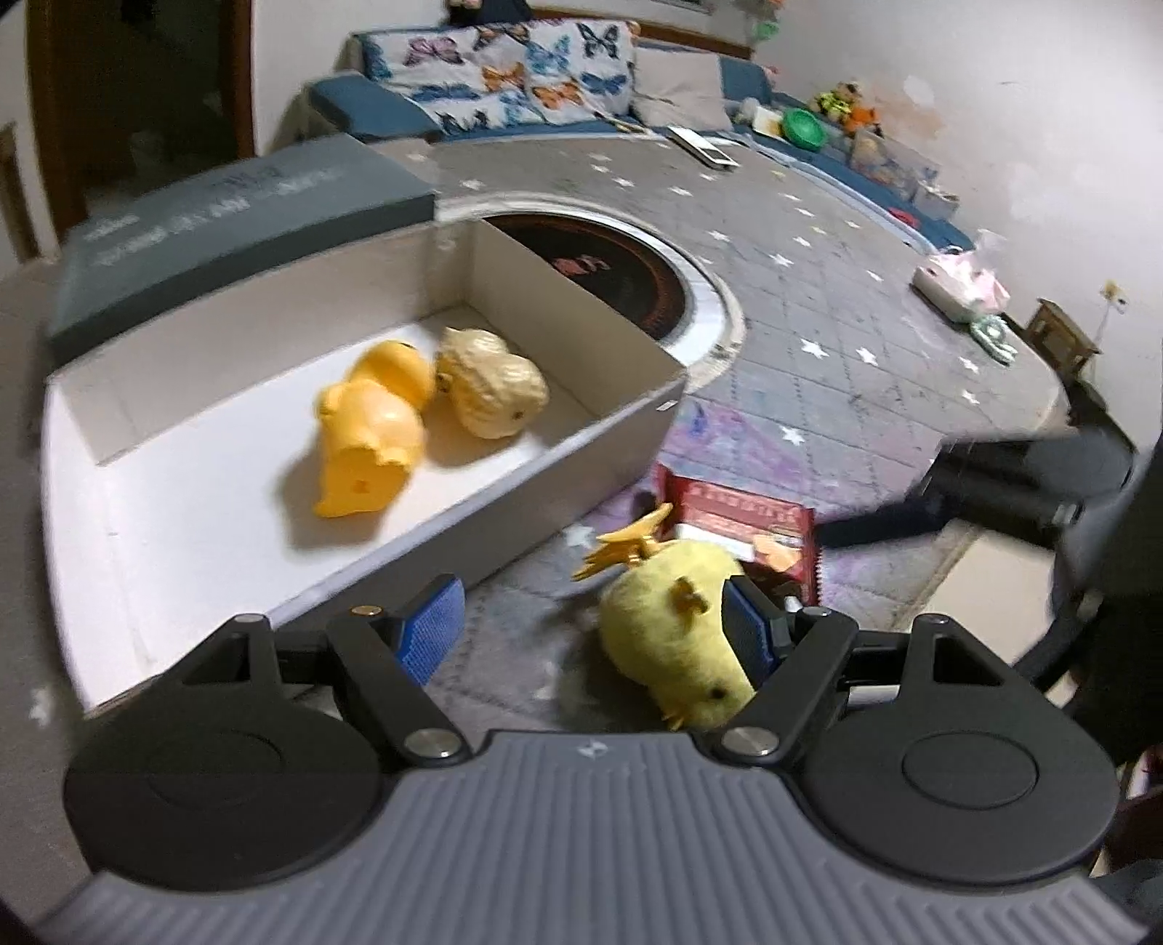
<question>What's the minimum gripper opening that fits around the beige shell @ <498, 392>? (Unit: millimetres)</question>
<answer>roughly 42 millimetres</answer>
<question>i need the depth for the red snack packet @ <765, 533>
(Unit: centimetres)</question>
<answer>roughly 23.9 centimetres</answer>
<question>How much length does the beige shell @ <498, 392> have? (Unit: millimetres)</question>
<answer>roughly 60 millimetres</answer>
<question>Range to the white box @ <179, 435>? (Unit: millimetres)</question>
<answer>roughly 236 millimetres</answer>
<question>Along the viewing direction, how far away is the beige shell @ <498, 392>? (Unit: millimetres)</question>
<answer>roughly 248 millimetres</answer>
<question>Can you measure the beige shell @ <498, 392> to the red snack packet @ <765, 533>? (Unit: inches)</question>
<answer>roughly 5.5 inches</answer>
